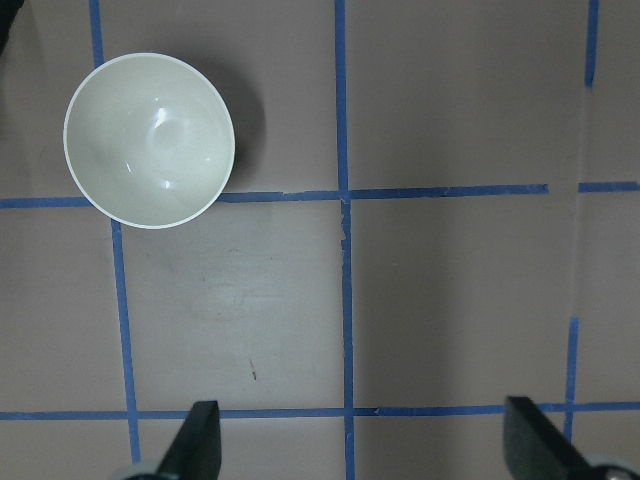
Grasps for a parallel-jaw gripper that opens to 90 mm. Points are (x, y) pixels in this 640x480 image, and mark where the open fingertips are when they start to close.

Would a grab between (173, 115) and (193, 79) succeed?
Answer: No

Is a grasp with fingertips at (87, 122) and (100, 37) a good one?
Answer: No

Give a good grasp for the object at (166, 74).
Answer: [[162, 134], [171, 49]]

